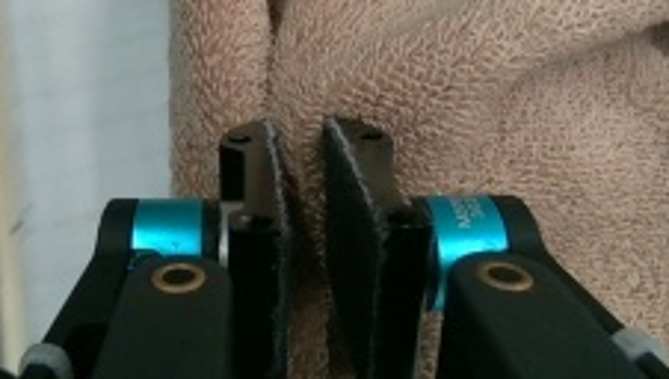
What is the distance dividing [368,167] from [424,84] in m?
0.039

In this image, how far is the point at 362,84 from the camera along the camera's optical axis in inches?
5.08

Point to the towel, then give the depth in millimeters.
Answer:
(522,48), 124 millimeters

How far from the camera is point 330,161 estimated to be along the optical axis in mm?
114

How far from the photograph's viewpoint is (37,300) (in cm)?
20.0

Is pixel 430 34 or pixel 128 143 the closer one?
pixel 430 34

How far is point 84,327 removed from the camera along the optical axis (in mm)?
69

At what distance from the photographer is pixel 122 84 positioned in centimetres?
24.7

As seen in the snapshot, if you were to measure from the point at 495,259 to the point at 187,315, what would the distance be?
0.035 metres

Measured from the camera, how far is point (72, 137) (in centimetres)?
23.2

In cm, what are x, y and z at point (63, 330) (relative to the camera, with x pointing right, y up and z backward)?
(-3.0, -1.5, -6.8)

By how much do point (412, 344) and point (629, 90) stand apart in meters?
0.098

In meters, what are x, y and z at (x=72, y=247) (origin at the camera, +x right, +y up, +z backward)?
(-0.090, -0.020, -0.211)

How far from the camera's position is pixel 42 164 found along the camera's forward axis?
0.738 ft

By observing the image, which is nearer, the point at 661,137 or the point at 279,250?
the point at 279,250

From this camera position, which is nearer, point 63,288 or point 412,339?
point 412,339

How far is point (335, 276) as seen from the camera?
0.340 ft

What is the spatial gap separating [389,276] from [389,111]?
5.4cm
